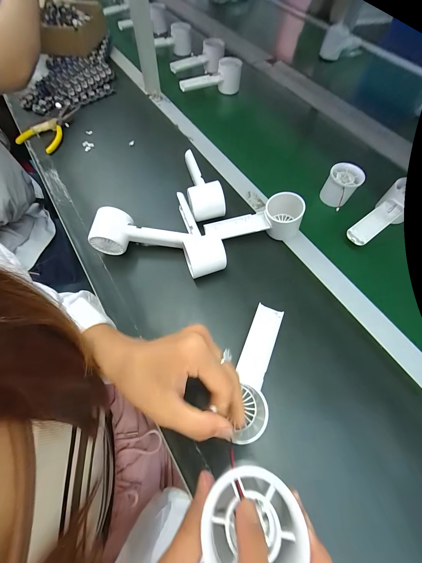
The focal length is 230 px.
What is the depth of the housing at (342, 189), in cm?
40.4
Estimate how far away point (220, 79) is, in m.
0.519
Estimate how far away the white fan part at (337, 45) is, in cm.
64.3
